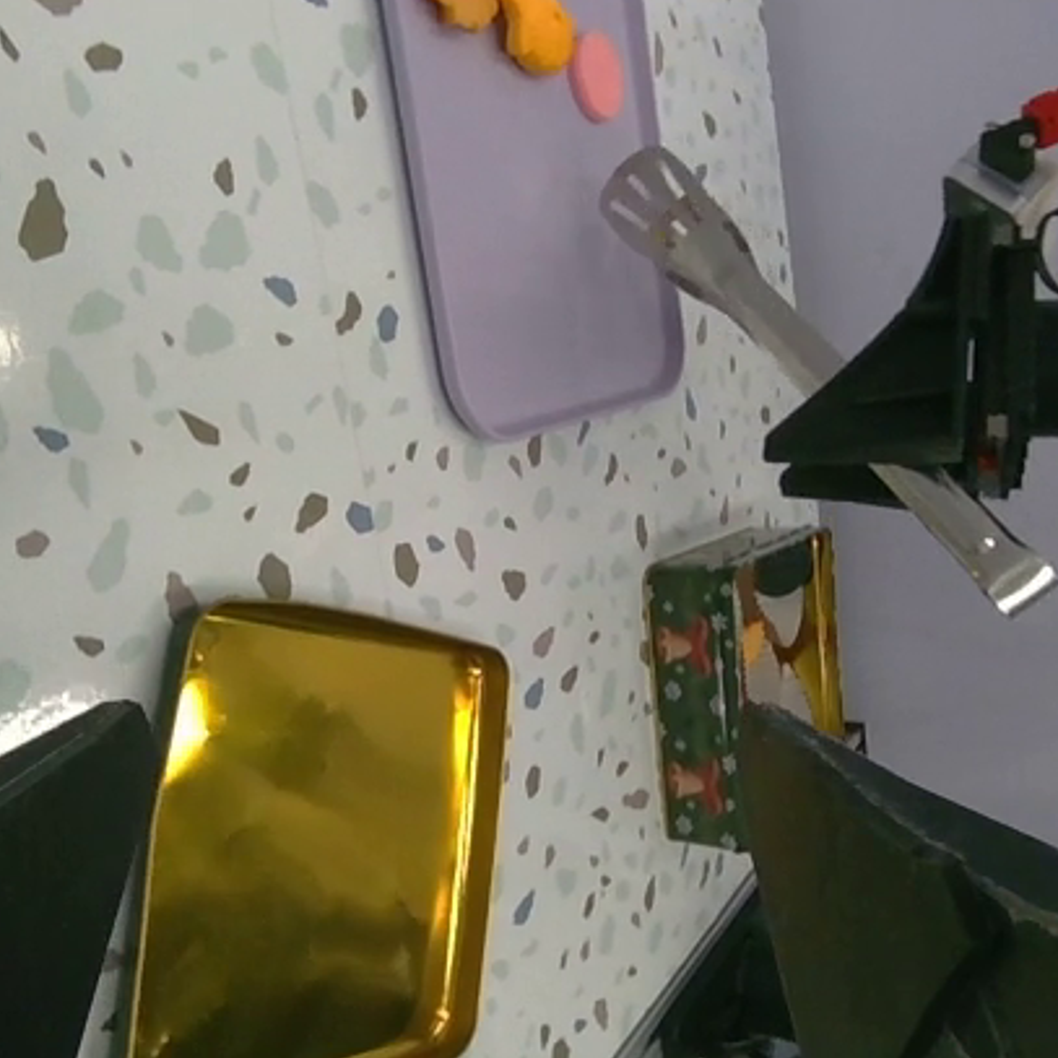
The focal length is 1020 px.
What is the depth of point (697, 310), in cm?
65.0
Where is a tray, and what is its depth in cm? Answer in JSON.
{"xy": [313, 905], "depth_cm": 37.7}
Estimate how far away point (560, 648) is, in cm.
51.6
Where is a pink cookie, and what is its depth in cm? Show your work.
Pixel: (596, 68)
Endpoints: (596, 32), (596, 120)
Apparent size = 120 − 32 = 88 px
Physical size ≈ 4.7 cm
Distance = focal length × physical size / apparent size = 1020 × 4.7 / 88 = 54.5 cm
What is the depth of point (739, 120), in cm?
70.8
